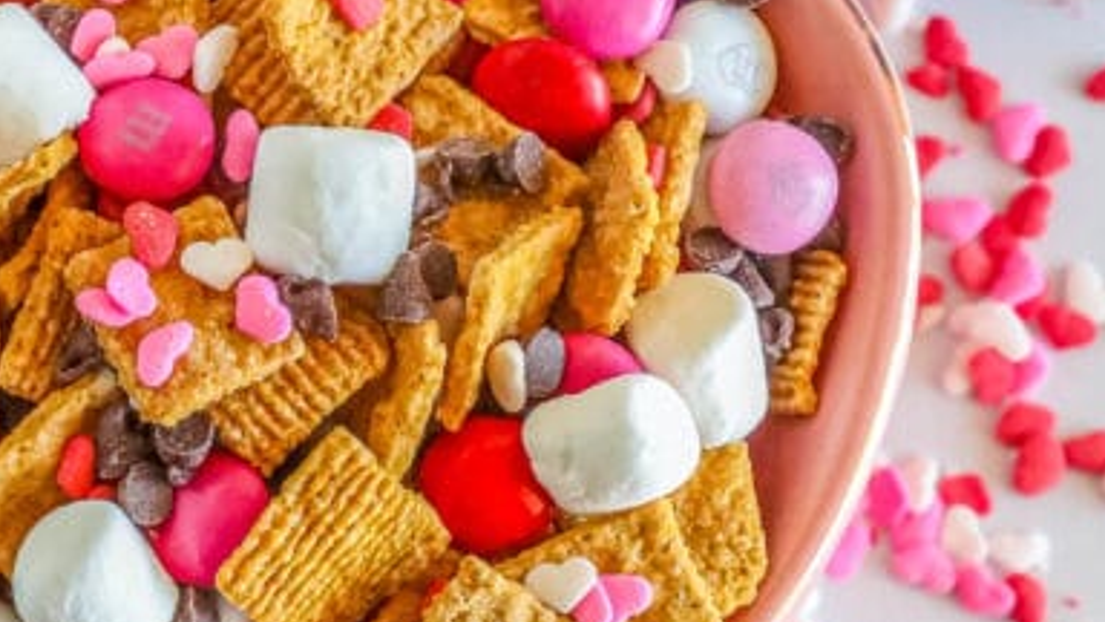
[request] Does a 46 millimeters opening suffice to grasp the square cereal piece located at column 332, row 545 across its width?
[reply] Yes
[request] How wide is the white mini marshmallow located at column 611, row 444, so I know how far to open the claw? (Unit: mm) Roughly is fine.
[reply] 13
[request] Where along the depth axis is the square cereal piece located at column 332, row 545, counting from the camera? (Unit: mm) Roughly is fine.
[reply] 435
